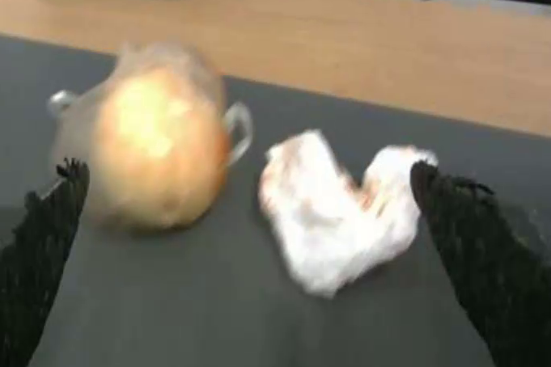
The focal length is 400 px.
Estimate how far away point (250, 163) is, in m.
0.24
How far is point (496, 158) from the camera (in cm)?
25.8
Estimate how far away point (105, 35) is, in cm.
38.0
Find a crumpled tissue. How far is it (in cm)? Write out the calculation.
Pixel: (336, 217)
Edges: (259, 202), (418, 230)
Apparent size = √((418 - 259)² + (230 - 202)²) = 161 px
Actual size ≈ 7.4 cm
Distance from the camera = focal length · actual size / apparent size = 400 · 7.4 / 161 = 18.4 cm
